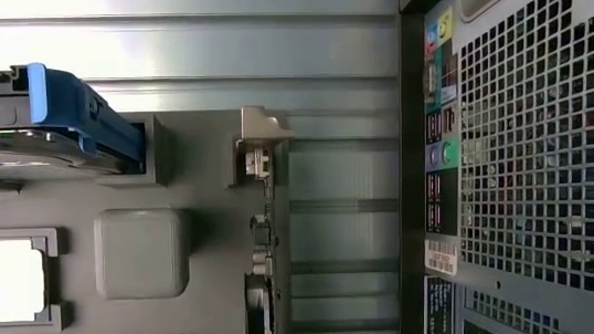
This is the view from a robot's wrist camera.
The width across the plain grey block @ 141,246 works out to 29 mm.
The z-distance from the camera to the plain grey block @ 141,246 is 137 mm.
